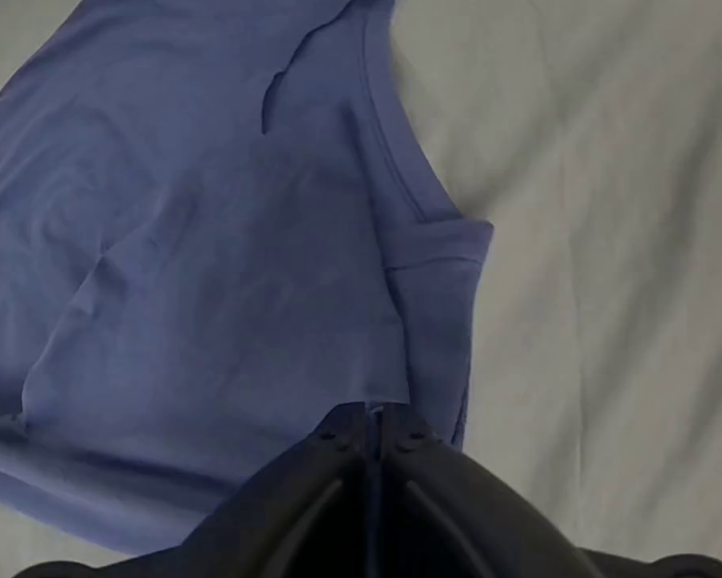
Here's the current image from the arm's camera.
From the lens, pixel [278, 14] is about 242mm away.
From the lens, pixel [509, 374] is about 177mm away.
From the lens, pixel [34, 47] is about 371mm away.
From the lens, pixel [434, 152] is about 205mm away.
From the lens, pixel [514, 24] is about 205mm away.
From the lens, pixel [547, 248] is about 182mm away.
